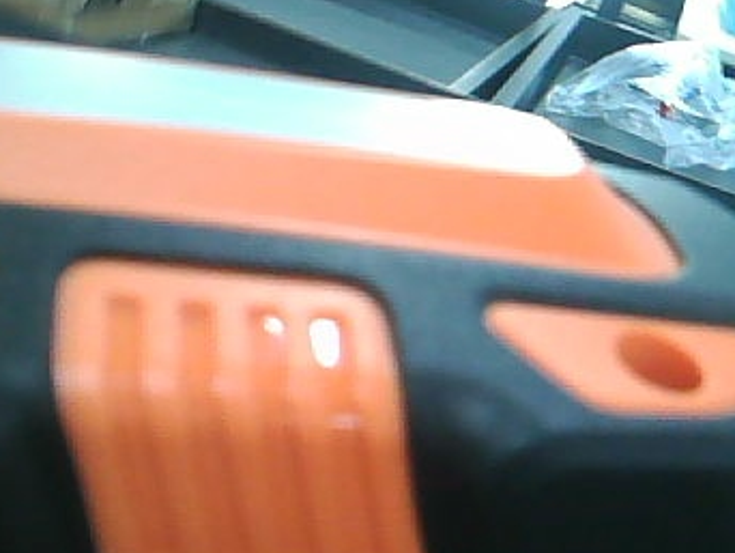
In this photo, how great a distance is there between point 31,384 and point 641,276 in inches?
1.49

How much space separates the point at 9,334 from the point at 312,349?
0.053 feet

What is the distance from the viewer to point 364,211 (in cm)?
7.0

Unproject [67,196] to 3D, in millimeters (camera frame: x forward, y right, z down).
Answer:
(67, -19, -5)

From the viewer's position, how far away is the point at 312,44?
989 millimetres

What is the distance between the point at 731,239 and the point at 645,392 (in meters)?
0.02

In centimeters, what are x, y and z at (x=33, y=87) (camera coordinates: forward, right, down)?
(8.3, -2.6, -1.5)

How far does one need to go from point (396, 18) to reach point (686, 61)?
41.8cm

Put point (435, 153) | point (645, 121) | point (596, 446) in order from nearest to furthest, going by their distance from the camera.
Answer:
point (596, 446), point (435, 153), point (645, 121)

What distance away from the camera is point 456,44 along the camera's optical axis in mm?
1518

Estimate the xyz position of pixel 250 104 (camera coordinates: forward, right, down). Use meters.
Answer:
(0.086, -0.009, -0.014)

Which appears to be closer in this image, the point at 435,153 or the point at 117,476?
the point at 117,476

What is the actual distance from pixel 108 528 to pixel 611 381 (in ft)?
0.10

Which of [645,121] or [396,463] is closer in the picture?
[396,463]

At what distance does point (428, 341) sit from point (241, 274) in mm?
12

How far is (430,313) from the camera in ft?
0.21

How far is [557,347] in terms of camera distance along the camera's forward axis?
6.2 centimetres

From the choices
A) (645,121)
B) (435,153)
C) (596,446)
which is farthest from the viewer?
(645,121)

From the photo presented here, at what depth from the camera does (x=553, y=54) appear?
1.46 metres

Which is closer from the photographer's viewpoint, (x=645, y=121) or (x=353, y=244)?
(x=353, y=244)

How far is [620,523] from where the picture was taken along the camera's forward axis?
5.7cm

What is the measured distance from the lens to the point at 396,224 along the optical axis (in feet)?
0.23

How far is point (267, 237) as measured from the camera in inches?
2.60
